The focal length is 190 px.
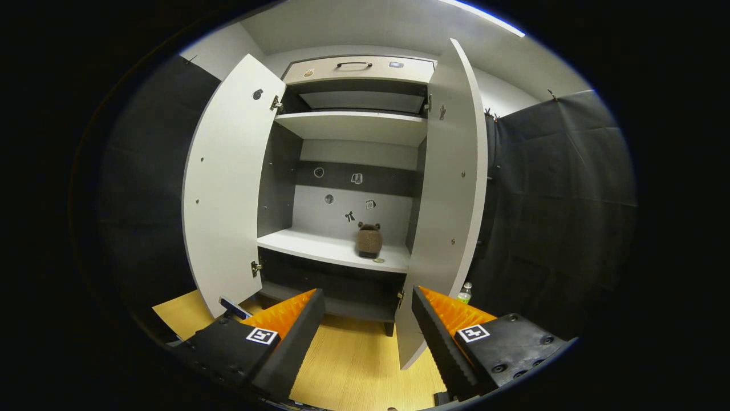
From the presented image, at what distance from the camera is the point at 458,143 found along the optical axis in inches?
8.74

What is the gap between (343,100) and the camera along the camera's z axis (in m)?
0.609

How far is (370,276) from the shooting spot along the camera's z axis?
70.8 cm

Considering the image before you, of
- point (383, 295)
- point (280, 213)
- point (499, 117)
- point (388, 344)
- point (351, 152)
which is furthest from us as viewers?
point (499, 117)

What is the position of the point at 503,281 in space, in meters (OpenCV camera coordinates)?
(0.779, 0.458, 0.730)

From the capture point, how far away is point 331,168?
73.0cm

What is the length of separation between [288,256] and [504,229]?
1137mm

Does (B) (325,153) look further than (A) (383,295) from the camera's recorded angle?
Yes

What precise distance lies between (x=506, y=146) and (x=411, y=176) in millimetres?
766

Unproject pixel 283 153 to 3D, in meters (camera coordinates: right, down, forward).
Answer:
(-0.306, -0.235, 0.582)

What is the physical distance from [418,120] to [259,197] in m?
0.535

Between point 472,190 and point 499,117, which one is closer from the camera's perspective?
point 472,190

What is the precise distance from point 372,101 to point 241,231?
698 mm

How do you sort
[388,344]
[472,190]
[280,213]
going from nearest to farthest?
[472,190]
[388,344]
[280,213]

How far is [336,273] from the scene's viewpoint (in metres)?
0.704

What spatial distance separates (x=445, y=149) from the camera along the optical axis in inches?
11.09

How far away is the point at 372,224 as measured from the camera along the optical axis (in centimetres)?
74.0

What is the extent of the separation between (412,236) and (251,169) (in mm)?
559

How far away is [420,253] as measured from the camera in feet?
1.172

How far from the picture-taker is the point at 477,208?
0.561ft

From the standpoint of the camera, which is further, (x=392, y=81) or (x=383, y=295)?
(x=383, y=295)

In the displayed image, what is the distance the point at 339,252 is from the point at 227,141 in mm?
459

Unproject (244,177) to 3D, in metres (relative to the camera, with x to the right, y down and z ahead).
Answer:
(-0.327, -0.098, 0.398)
